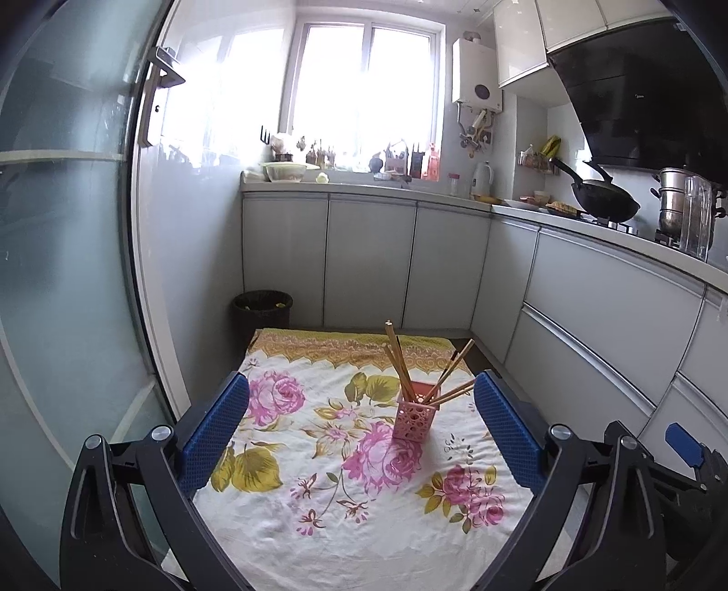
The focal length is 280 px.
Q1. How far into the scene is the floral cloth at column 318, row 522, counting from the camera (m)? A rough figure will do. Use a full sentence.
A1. From where the picture was taken, the floral cloth at column 318, row 522 is about 0.31 m away.

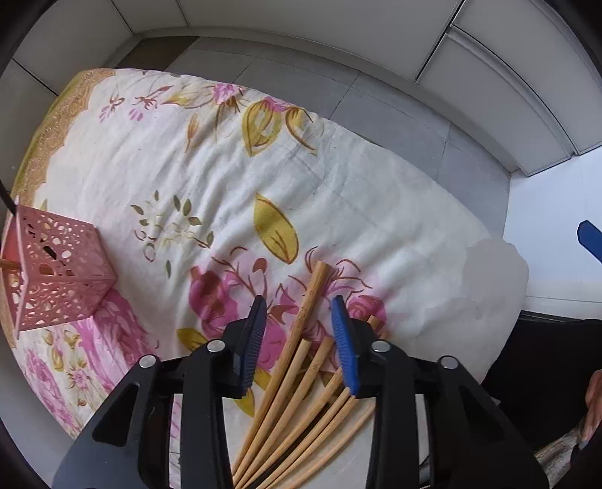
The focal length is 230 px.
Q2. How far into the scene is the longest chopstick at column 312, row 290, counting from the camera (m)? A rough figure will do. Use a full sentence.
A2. From where the picture was taken, the longest chopstick at column 312, row 290 is about 0.15 m away.

